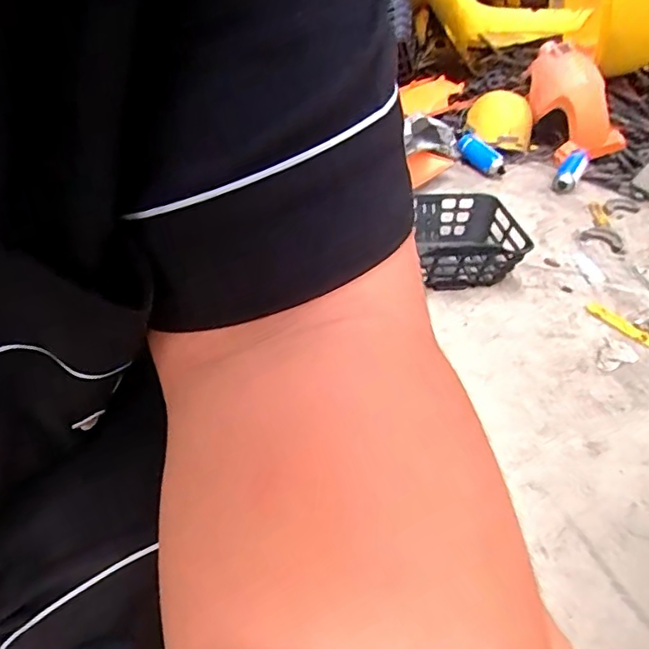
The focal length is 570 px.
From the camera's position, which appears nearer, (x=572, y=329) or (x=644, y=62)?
(x=572, y=329)

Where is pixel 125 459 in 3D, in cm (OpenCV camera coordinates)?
(-8.3, 5.7, 23.6)

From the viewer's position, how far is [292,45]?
0.16 meters

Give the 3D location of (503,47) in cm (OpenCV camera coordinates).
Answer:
(56.9, -87.9, 188.6)

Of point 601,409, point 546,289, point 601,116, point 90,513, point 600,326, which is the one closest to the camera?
point 90,513

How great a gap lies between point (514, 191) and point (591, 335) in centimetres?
59.7

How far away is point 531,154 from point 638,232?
37.5cm

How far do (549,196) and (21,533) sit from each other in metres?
1.54

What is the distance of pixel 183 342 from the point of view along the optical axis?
0.18 m

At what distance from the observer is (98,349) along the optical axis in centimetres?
18.4

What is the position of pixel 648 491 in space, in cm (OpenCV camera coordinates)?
(51.4, 26.7, 90.9)

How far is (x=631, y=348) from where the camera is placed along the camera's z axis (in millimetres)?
1121

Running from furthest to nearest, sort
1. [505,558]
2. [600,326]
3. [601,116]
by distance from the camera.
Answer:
[601,116], [600,326], [505,558]

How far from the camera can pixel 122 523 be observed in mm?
238

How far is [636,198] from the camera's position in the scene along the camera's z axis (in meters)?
1.49

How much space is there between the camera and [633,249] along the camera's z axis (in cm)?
141.0

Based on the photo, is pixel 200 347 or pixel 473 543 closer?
pixel 473 543

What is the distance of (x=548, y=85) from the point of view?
1.65 m

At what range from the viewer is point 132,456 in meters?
0.23

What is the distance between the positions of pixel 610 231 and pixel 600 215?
0.08 m

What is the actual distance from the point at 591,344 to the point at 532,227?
0.40 meters

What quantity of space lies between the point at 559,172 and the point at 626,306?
48.8 cm

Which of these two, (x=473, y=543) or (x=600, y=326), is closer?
(x=473, y=543)
